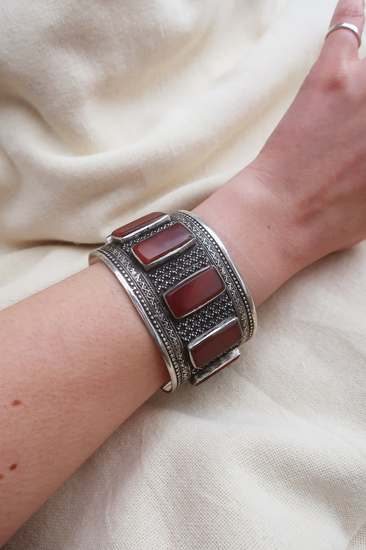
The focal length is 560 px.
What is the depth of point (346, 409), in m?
0.25
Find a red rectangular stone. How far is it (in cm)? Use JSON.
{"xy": [194, 292], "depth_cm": 23.3}
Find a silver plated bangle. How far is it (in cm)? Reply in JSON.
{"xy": [183, 291], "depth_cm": 23.1}
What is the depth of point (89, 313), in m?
0.22
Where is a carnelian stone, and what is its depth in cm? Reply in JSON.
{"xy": [163, 243], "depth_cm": 23.8}
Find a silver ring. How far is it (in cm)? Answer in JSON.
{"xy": [348, 27], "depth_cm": 28.8}
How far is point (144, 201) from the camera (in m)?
0.30
